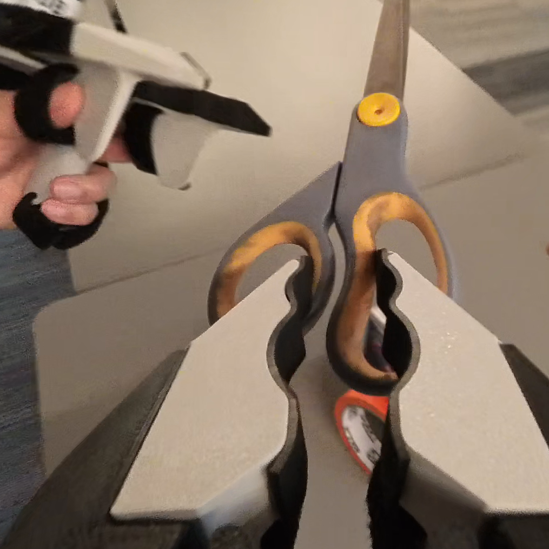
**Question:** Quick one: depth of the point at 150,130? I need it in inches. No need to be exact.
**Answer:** Close to 11in.

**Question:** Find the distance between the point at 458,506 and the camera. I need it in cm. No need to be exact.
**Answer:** 6cm from the camera.

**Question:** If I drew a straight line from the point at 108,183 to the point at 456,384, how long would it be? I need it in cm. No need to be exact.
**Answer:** Roughly 27cm.

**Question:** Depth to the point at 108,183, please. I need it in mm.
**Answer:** 297mm or so.

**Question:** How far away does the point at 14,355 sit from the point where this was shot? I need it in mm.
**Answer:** Looks like 1402mm.

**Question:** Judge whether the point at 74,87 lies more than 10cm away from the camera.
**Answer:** yes

